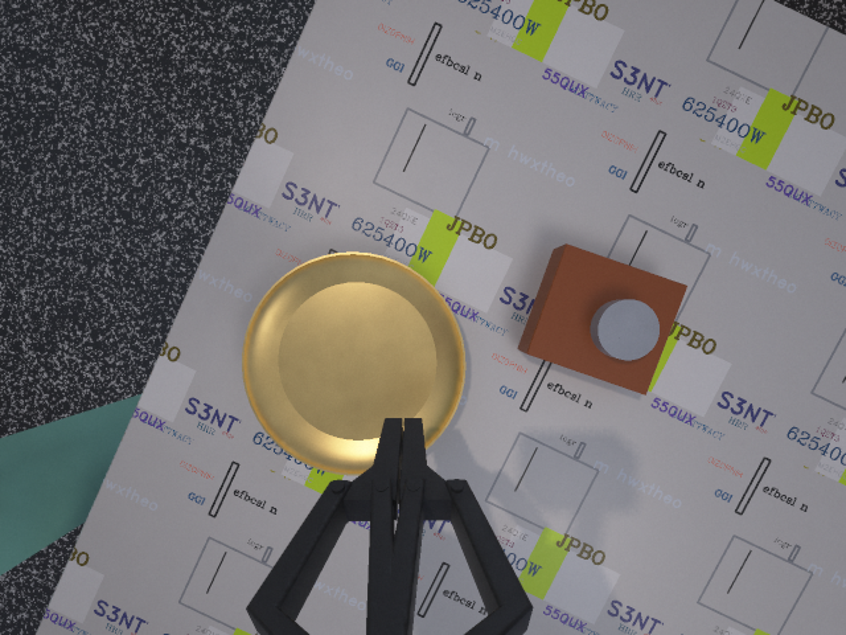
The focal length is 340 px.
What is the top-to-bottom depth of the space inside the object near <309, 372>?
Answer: Around 1.1 centimetres
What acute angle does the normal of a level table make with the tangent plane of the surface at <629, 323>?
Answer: Around 90 degrees
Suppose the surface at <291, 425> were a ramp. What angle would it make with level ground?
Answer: Around 27 degrees
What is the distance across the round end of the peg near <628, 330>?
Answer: Around 3.3 centimetres
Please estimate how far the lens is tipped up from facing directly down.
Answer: Around 3 degrees
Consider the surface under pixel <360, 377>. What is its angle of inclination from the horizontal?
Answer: Around 0 degrees
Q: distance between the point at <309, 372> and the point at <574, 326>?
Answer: Around 16.1 centimetres
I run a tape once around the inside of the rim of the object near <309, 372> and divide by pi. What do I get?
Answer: Around 13.1 centimetres
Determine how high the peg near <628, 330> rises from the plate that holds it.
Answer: Around 0.9 centimetres
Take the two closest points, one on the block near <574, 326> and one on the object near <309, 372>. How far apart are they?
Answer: Around 3.4 centimetres
